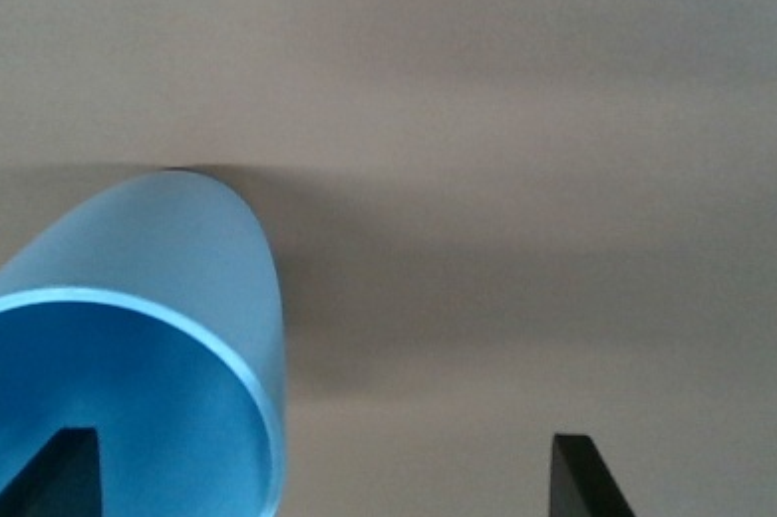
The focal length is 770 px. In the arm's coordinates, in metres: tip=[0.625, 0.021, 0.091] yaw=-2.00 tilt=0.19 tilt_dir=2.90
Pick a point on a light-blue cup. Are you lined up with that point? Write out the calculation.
Light-blue cup: at (150, 364)
Spot straight below the gripper: (336, 267)
Gap right in the image ≈ -0.058 m
Gap up in the image ≈ -0.020 m
Image right, in the arm's axes = (cos(yaw), sin(yaw)) = (cos(-2.00), sin(-2.00)) = (-0.416, -0.909)
Image up, in the arm's axes = (-sin(yaw), cos(yaw)) = (0.909, -0.416)
Move = gap right × image right + gap up × image up = -0.058 × (-0.416, -0.909) + (-0.020) × (0.909, -0.416) = (0.006, 0.061) m
Target = tip + move = (0.625, 0.021) + (0.006, 0.061) = (0.631, 0.082) m
Distance to move = √(0.006² + 0.061²) = 0.061 m
Lined up (within 0.02 m)? 0.061 ≥ 0.02, so no
